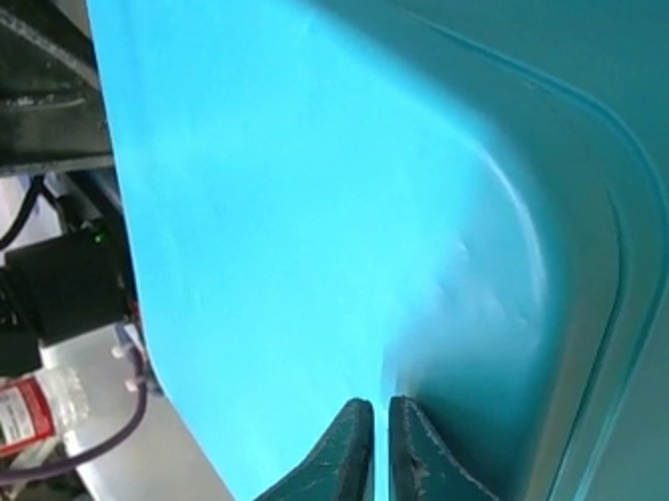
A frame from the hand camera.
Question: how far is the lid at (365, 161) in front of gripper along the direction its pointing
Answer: 0.021 metres

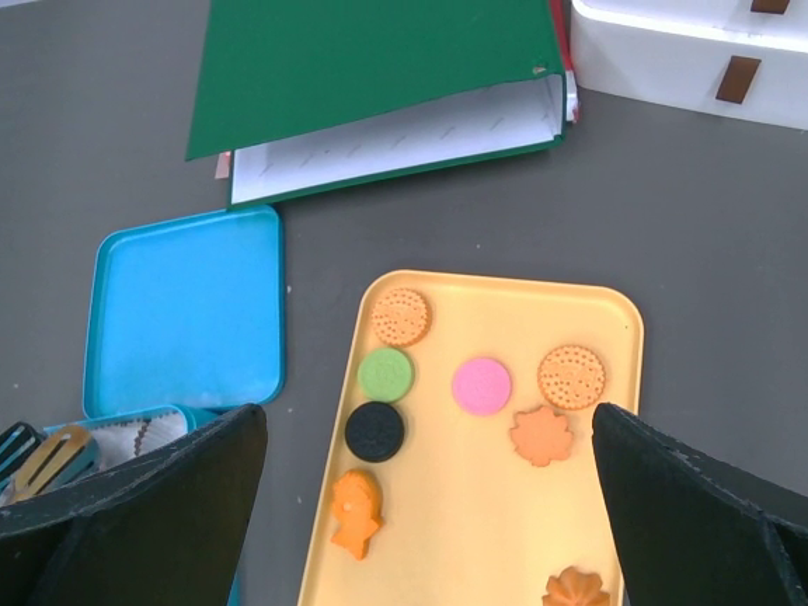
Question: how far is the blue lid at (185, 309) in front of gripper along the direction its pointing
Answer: 0.258 metres

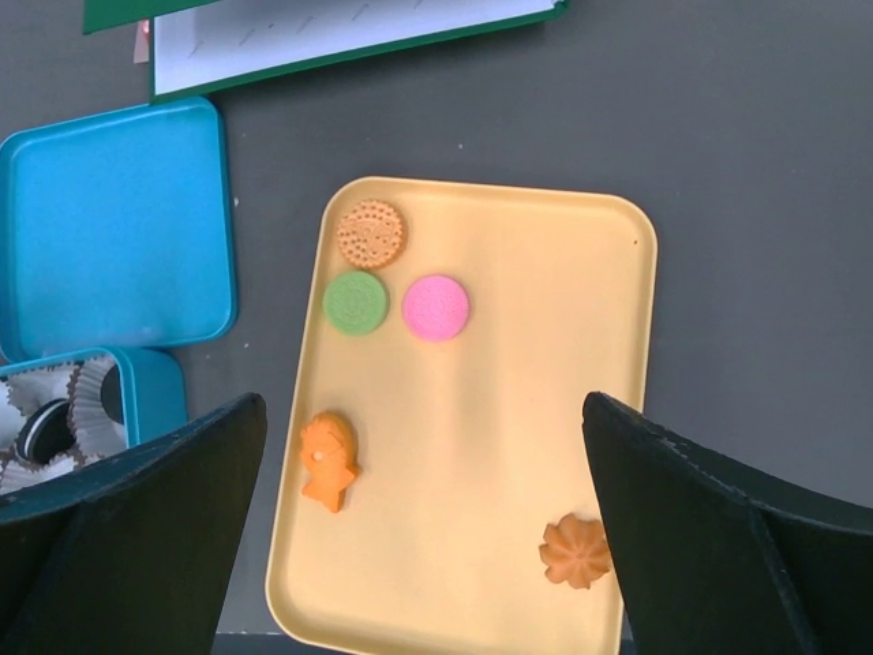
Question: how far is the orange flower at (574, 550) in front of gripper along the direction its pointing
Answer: 0.025 metres

